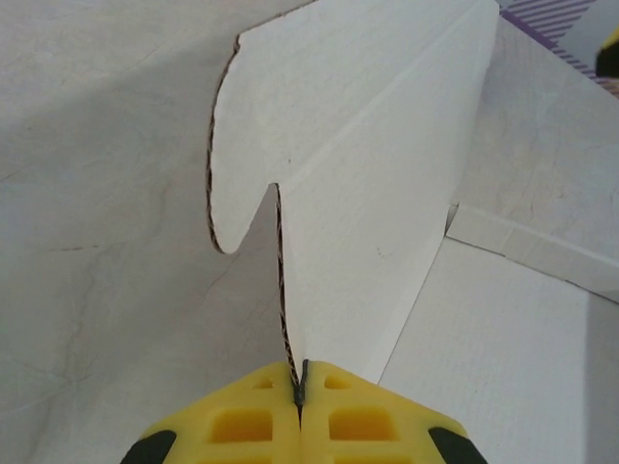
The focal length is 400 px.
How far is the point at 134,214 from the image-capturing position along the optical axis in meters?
0.229

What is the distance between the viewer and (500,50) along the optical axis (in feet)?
1.611

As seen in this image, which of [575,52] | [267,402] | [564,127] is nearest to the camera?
[267,402]

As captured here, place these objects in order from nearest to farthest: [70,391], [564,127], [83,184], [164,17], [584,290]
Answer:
[70,391] → [83,184] → [584,290] → [164,17] → [564,127]

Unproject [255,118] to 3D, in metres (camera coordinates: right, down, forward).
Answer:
(-0.009, -0.019, 0.066)

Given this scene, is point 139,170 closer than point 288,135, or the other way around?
point 288,135

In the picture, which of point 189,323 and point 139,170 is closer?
point 189,323

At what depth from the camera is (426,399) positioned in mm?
225

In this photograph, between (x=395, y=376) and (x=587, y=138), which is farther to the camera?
(x=587, y=138)

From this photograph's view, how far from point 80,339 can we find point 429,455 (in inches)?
7.16

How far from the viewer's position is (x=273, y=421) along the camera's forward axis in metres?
0.067

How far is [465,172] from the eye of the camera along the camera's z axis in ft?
1.131

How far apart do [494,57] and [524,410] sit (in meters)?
0.400

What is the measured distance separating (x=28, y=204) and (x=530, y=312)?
0.321 metres

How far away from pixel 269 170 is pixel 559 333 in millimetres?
284

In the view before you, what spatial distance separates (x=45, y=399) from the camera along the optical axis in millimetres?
170

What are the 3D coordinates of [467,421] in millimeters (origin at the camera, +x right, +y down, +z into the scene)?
(88, 106, 225)

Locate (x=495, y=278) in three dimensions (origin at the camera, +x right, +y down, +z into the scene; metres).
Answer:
(0.133, 0.033, 0.289)

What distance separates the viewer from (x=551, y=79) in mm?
493

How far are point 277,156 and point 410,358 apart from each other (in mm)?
195

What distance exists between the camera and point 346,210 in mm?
108

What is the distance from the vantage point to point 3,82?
0.807ft

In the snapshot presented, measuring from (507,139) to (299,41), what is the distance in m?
0.380
